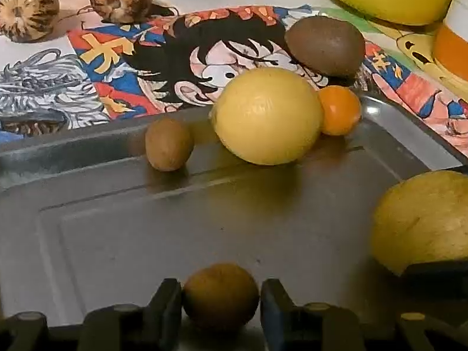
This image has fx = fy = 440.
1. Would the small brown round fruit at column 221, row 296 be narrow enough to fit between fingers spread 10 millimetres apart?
No
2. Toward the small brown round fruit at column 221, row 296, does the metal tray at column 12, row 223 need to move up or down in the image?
Down
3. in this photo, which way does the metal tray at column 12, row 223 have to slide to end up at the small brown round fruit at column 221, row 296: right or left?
Right
